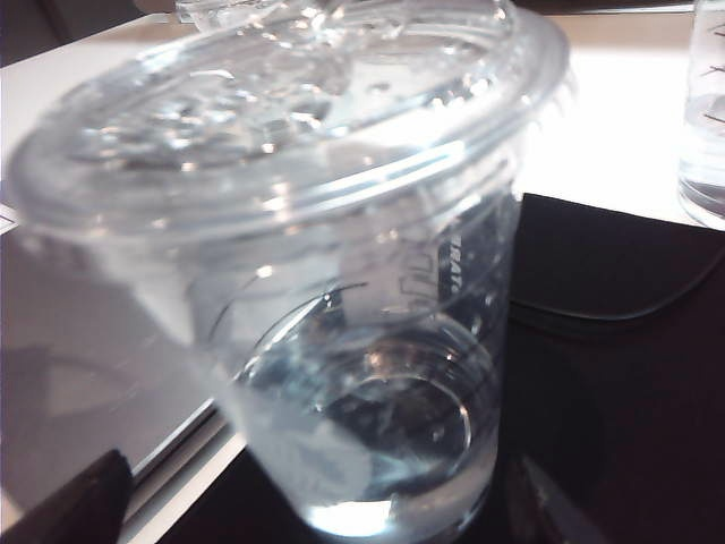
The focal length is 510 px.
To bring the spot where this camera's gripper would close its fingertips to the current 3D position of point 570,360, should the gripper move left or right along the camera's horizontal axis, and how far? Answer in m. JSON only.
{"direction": "right", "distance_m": 0.080}

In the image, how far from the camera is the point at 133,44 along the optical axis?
0.845 m

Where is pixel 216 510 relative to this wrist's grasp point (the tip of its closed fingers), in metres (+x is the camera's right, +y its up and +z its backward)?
(-0.038, -0.037, -0.065)

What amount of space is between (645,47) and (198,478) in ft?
1.485

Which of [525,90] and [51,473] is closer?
[51,473]

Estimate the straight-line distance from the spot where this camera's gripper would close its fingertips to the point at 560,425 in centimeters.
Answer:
9.7

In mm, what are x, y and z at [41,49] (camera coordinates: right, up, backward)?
(-1838, 1240, -2889)

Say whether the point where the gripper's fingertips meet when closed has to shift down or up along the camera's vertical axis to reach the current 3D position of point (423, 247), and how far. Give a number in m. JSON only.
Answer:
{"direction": "up", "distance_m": 0.048}

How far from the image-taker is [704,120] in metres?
0.215

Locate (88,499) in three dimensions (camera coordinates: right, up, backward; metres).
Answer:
(-0.045, -0.037, -0.083)

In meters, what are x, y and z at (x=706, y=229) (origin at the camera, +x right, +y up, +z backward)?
(0.146, 0.018, -0.224)

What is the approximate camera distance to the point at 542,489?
8.4 centimetres

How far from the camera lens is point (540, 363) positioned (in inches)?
7.20

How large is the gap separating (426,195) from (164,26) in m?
0.851

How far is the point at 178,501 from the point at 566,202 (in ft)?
0.705

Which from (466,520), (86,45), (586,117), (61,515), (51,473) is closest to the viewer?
(61,515)

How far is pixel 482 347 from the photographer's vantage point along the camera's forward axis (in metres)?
0.194

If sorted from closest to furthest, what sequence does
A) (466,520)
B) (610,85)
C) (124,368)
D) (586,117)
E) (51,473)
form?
(466,520) < (51,473) < (124,368) < (586,117) < (610,85)

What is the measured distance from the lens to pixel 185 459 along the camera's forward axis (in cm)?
17.5

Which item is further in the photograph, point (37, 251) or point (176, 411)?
point (37, 251)

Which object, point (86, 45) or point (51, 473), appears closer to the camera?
point (51, 473)

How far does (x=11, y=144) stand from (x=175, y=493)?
1.663 feet

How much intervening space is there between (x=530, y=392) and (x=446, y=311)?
0.050 meters

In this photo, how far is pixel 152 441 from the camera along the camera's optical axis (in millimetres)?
171

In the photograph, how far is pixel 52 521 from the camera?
7.9 cm

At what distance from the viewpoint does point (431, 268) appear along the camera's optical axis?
23.5cm

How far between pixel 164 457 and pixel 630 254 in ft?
0.650
